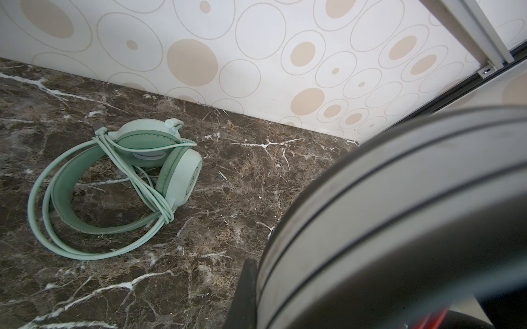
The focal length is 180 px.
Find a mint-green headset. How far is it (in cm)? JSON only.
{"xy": [147, 144], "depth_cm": 29.3}
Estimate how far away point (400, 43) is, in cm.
43.8
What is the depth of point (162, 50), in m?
0.369
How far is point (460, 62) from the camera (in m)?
0.516
